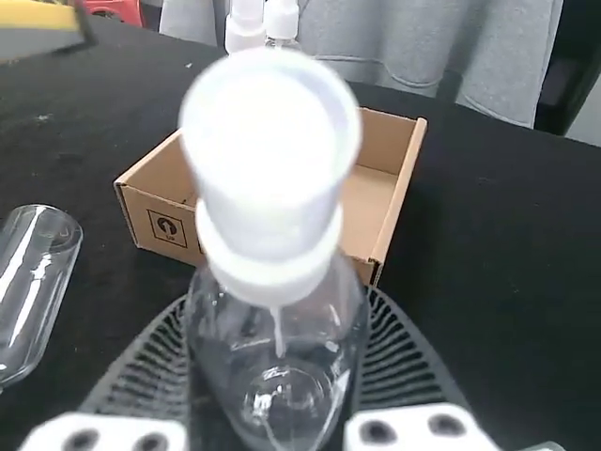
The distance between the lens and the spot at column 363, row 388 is 92 millimeters.
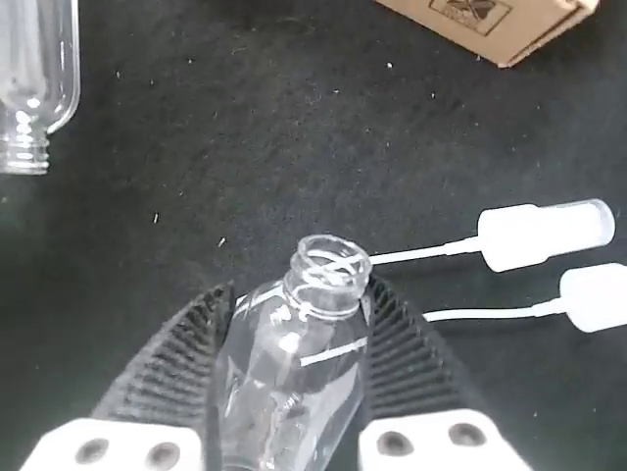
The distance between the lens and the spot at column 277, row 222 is 176 millimeters.
